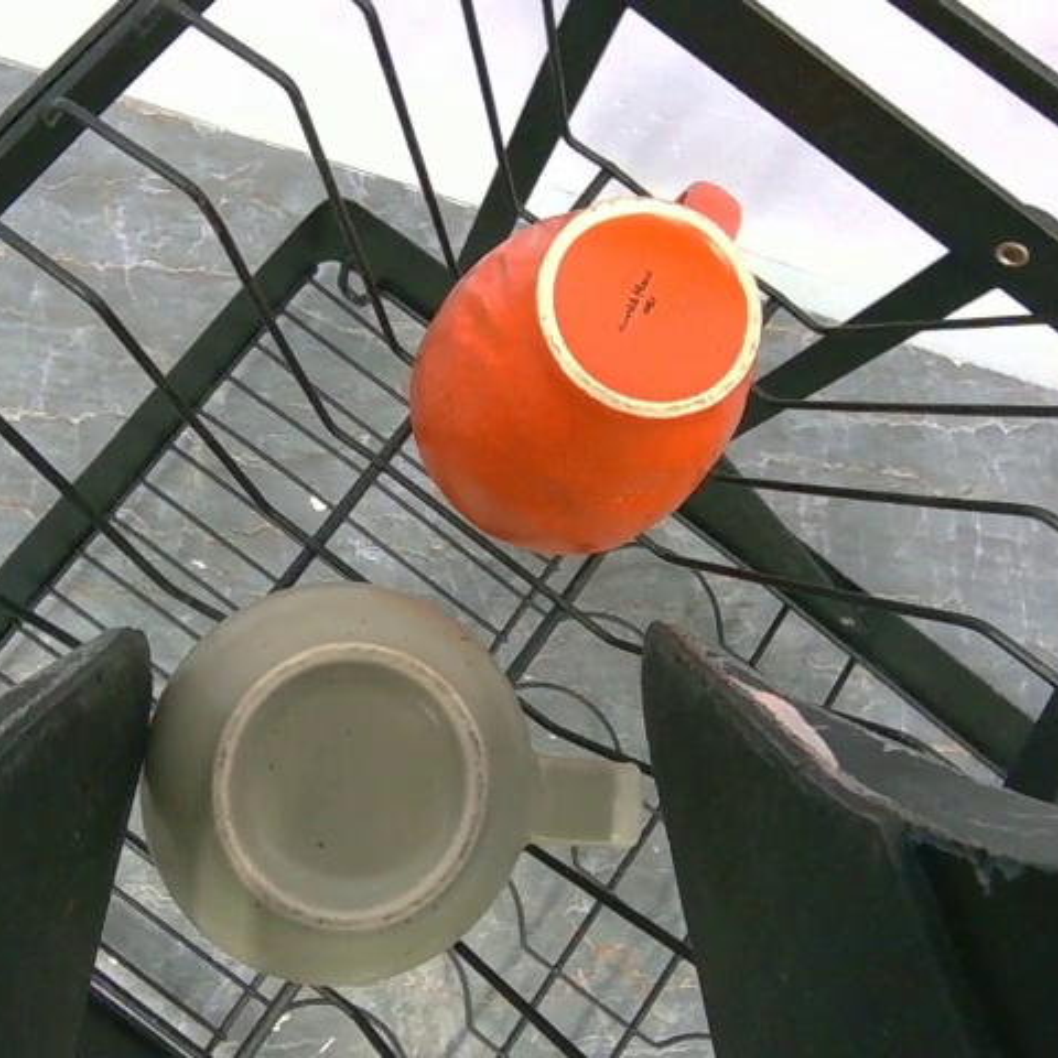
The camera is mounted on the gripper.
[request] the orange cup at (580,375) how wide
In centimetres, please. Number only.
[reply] 6.5
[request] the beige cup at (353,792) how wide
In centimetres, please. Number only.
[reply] 6.0
